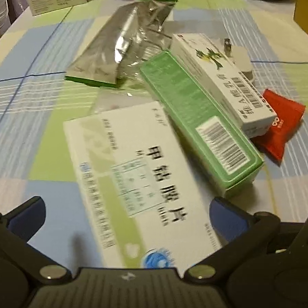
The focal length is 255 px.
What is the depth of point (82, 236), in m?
0.19
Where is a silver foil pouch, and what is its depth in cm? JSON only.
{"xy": [112, 45], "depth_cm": 29.7}
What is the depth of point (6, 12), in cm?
129.2
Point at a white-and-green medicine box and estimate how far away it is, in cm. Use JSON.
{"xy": [133, 178], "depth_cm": 14.9}
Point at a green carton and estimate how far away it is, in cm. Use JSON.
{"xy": [201, 121], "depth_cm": 16.1}
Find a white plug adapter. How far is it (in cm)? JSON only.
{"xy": [240, 59], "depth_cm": 25.8}
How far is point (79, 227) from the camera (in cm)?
19.3
